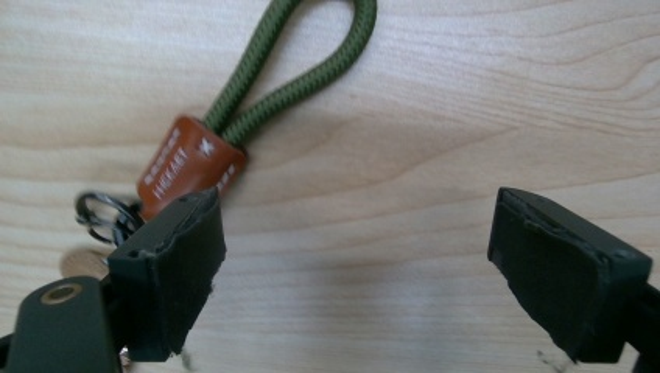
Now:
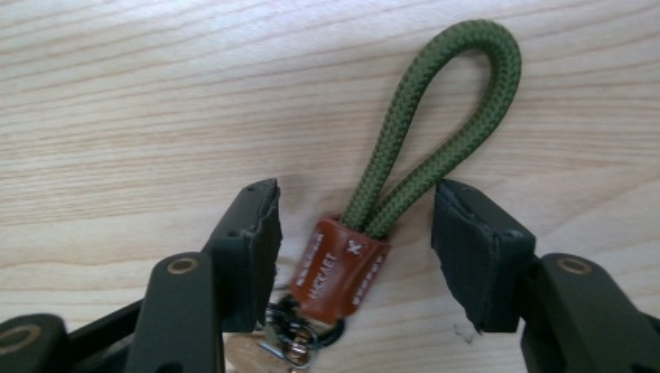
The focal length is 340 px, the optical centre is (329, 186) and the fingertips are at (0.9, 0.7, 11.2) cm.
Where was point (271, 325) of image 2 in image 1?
[115, 232]
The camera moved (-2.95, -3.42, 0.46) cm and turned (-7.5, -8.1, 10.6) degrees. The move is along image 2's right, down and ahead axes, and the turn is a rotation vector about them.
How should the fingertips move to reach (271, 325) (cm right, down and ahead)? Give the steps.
In image 1: (115, 232)
Lens distortion: small
Without the rotation = (115, 232) rotated by (7.5, 8.1, -10.6) degrees = (186, 217)
Disparity in y = 217 - 325 = -108 px
Pixels from centre = 217 - 186 = 31 px
Depth = (focal length * move down - pixels from centre * move ahead) / disparity = (340 * (-3.42) - 31 * 0.46) / (-108) = (-1162.8 - 14.26) / (-108) = -1177.06 / (-108) = 10.9 cm
Right of the camera = (x - centre x) * depth / focal length = (271 - 329) * 10.9 / 340 = -1.9 cm
Down from the camera = (y - centre y) * depth / focal length = (325 - 186) * 10.9 / 340 = 4.5 cm
Offset = (right, down, depth) - fingertips = (-1.9, 4.5, 10.9) - (0.9, 0.7, 11.2) = (-2.8, 3.8, -0.3) cm
Would closing now pinch that exact spot? no
